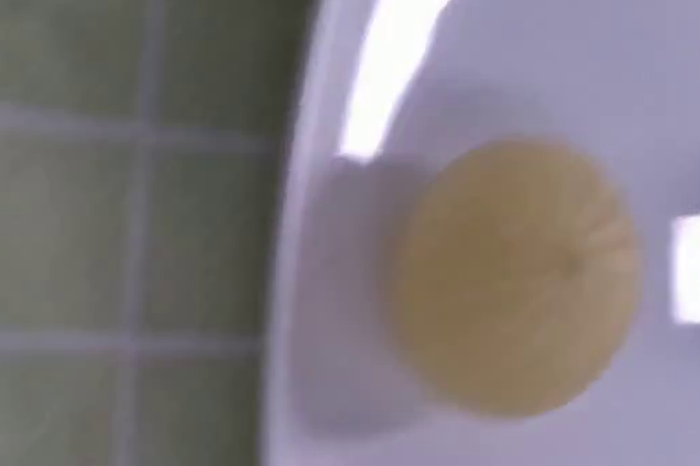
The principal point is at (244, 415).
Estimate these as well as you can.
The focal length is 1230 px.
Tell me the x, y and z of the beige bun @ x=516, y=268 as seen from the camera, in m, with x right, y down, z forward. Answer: [0.053, -0.029, 0.242]
